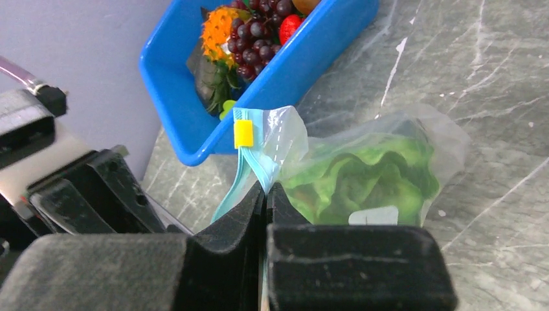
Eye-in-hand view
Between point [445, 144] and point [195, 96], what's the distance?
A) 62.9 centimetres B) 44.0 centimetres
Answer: B)
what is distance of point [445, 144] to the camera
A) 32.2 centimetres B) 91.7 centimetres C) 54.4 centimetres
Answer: A)
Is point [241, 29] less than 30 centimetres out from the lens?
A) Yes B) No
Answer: B)
